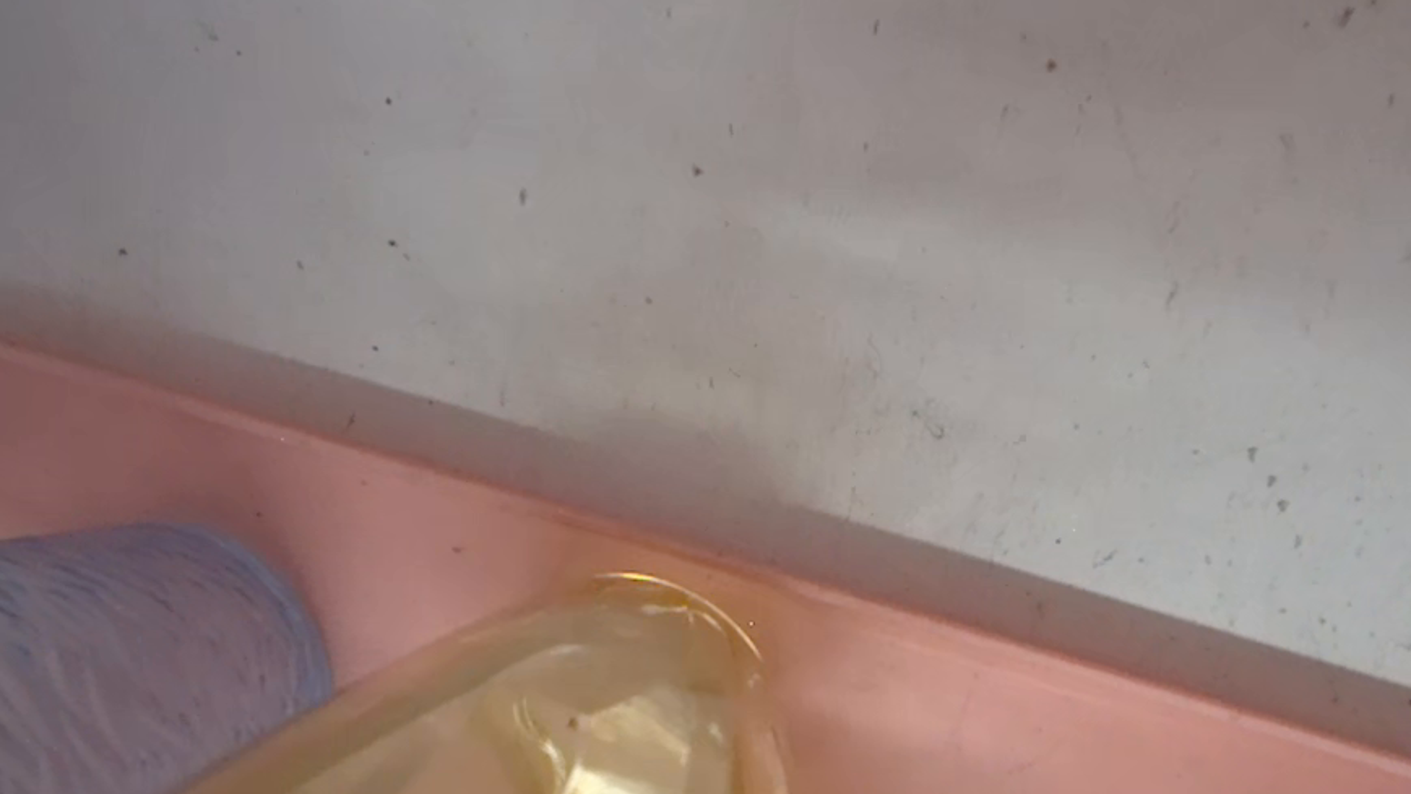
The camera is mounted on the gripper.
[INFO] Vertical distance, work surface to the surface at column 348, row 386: 0 cm
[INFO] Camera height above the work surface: 22 cm
